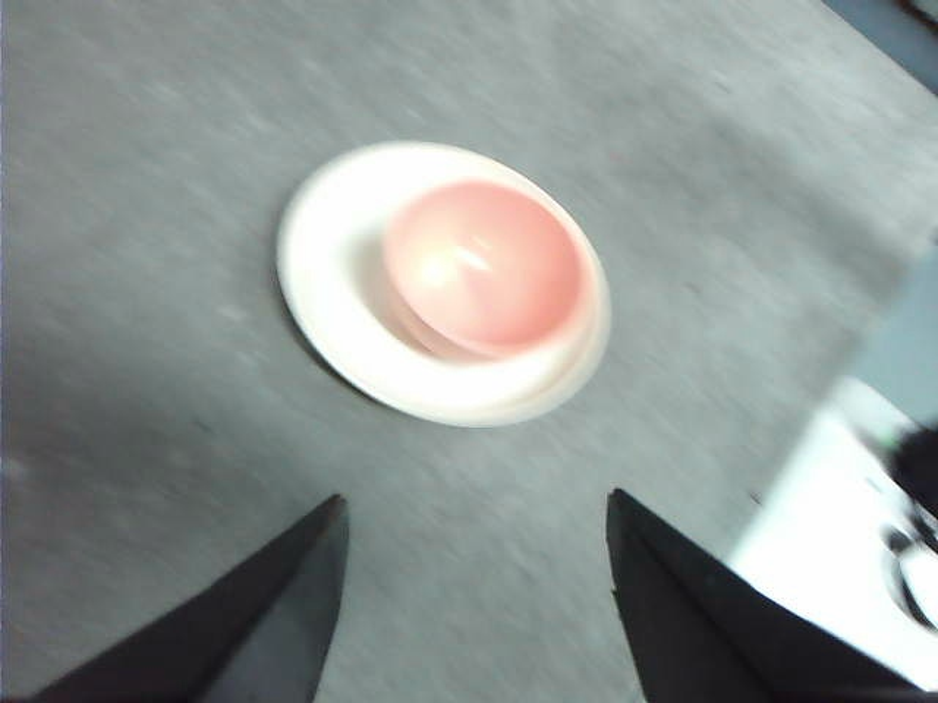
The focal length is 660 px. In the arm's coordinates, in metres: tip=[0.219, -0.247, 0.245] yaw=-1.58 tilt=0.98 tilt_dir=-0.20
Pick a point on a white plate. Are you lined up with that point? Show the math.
White plate: at (333, 281)
Going straight down, the gripper lands at: (350, 686)
Offset right in the picture ≈ -0.036 m
Offset up in the picture ≈ 0.210 m
Picture right, in the arm's axes = (cos(yaw), sin(yaw)) = (cos(-1.58), sin(-1.58)) = (-0.009, -1.000)
Picture up, in the arm's axes = (-sin(yaw), cos(yaw)) = (1.000, -0.009)
Move = offset right · picture right + offset up · picture up = -0.036 · (-0.009, -1.000) + 0.210 · (1.000, -0.009) = (0.210, 0.034) m
Target = tip + move = (0.219, -0.247) + (0.210, 0.034) = (0.429, -0.213) m
Distance to move = √(0.210² + 0.034²) = 0.213 m
Lined up (within 0.02 m)? 0.213 ≥ 0.02, so no
